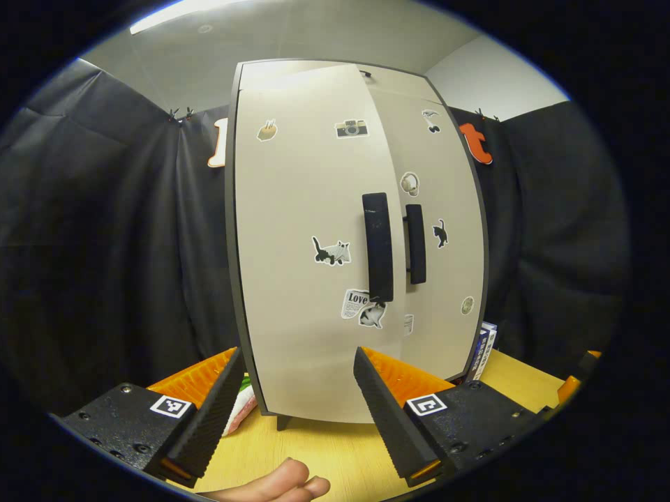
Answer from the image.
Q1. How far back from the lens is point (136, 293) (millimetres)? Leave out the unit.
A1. 427

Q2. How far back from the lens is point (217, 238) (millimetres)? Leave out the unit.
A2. 723

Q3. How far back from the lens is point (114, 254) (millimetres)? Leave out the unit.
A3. 351

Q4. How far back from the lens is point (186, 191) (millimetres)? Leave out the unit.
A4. 686

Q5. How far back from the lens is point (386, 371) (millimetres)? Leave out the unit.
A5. 110

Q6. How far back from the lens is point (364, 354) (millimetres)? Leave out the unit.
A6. 134

